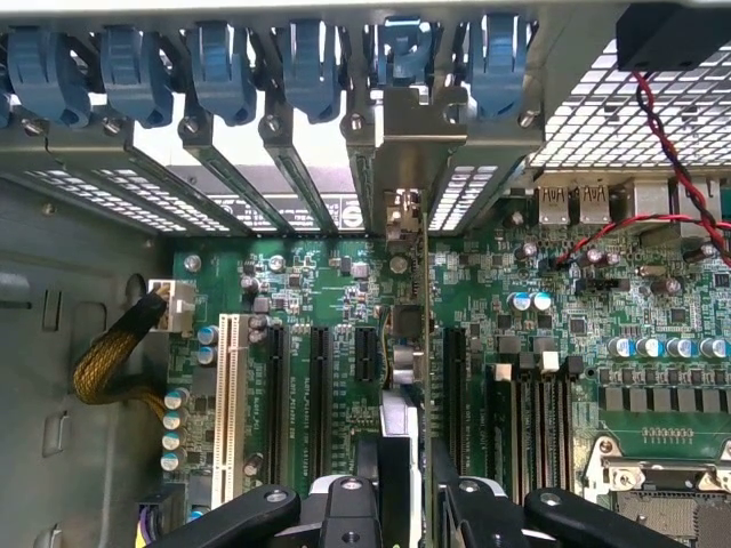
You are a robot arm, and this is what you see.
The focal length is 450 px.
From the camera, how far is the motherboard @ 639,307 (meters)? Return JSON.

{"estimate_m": 0.207}

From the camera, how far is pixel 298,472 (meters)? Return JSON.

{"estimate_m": 0.206}

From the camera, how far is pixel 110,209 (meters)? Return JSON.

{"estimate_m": 0.167}

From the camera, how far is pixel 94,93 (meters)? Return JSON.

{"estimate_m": 0.110}

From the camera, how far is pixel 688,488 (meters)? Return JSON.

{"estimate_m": 0.196}

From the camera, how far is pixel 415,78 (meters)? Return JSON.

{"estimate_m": 0.105}

